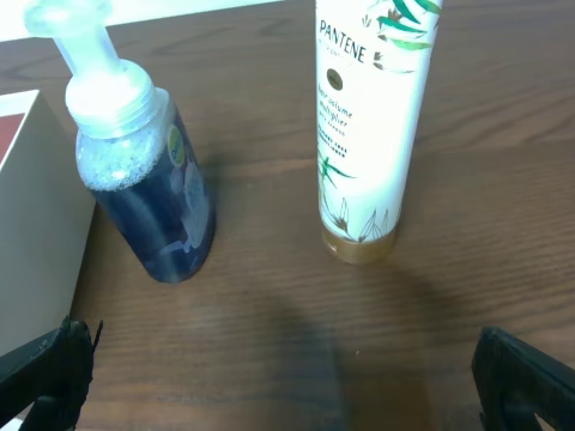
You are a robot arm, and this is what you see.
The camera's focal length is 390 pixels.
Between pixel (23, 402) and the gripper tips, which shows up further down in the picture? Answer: Pixel (23, 402).
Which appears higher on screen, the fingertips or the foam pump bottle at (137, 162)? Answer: The foam pump bottle at (137, 162).
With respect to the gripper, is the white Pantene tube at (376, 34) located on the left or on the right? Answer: Right.
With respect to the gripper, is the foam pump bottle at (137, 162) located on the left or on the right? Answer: Left.
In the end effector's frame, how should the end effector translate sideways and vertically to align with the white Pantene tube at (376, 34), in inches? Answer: Right: 1.3 inches, up: 2.8 inches.
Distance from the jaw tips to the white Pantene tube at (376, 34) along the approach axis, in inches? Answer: 3.2 inches.
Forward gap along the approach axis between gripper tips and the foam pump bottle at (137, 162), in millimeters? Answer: 111 millimeters.
